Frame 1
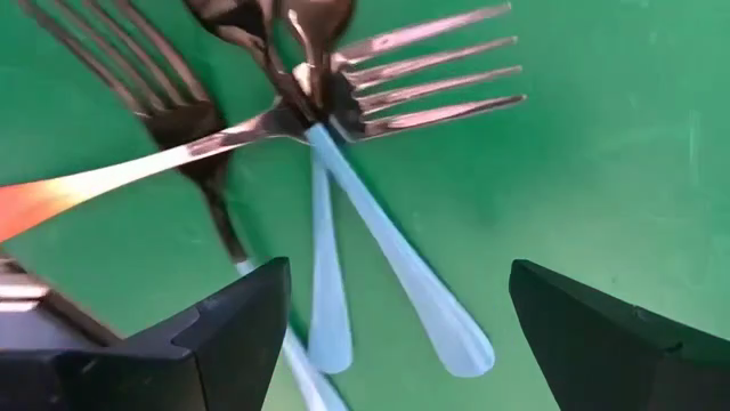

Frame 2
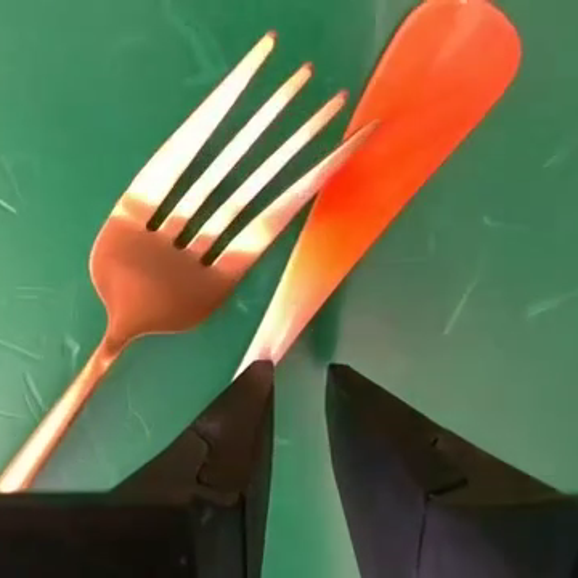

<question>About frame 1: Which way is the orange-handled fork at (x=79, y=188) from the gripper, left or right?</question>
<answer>Easy: left.</answer>
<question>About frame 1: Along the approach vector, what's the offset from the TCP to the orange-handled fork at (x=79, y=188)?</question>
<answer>3.9 cm along the approach axis.</answer>
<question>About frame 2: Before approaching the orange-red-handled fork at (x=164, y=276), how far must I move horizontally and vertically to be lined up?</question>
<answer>That's 2.7 cm left and 2.4 cm up.</answer>
